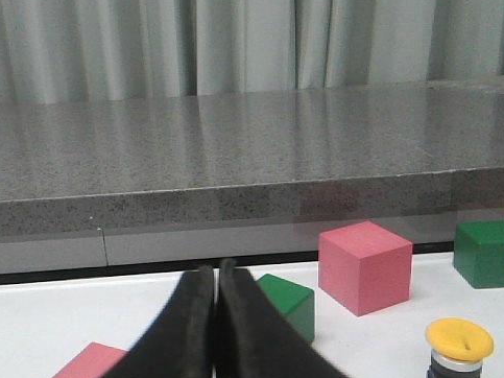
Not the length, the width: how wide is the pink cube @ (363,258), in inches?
Approx. 3.3 inches

